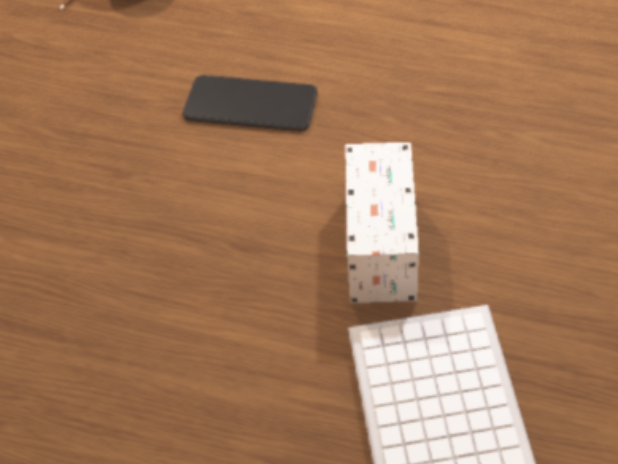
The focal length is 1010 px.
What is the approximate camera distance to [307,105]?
1.099 m

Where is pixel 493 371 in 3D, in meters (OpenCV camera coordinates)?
(0.161, 0.121, 0.878)

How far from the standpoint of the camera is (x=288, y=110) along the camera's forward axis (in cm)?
109.7

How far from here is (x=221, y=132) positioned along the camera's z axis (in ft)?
3.590

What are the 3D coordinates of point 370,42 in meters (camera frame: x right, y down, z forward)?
(0.073, -0.223, 1.167)

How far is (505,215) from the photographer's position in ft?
3.283

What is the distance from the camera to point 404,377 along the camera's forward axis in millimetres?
881

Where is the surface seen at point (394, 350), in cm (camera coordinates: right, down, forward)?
(7.6, 10.4, 89.8)

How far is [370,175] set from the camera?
94.3 centimetres

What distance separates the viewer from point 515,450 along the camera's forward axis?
2.733ft

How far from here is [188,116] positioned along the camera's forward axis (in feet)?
3.613

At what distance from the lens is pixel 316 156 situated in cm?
106.4
